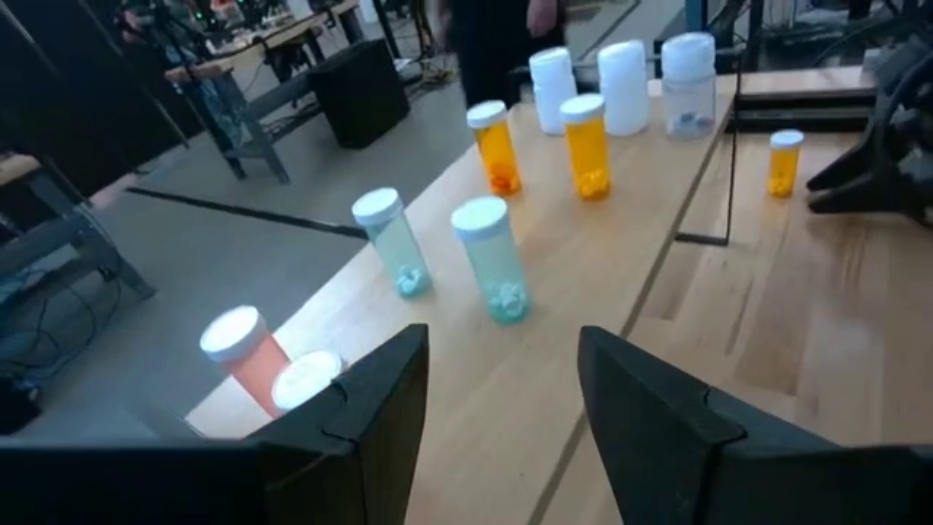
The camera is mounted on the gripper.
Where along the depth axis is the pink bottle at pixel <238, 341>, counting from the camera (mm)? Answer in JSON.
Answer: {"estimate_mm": 191}
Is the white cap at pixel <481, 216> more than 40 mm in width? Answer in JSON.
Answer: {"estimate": false}
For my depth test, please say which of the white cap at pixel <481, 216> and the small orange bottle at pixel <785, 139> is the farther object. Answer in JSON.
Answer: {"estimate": "small orange bottle"}
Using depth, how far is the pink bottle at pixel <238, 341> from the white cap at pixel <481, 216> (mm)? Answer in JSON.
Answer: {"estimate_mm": 114}
